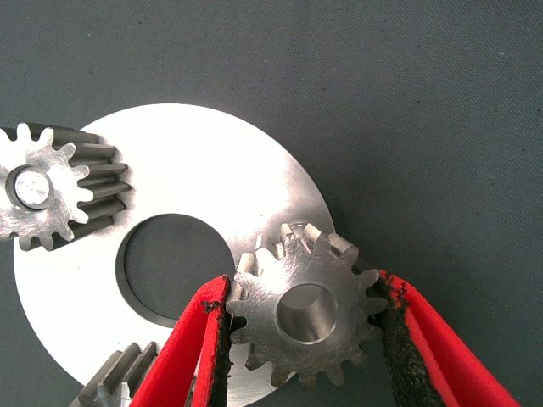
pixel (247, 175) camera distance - 0.13 meters.
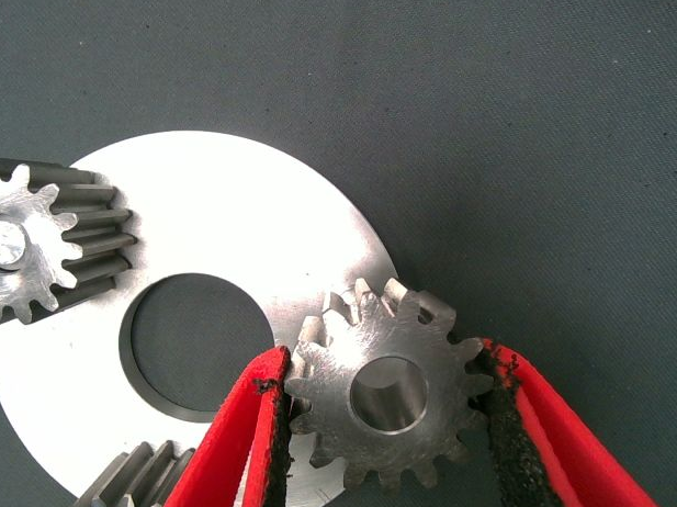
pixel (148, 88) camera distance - 0.13 meters.
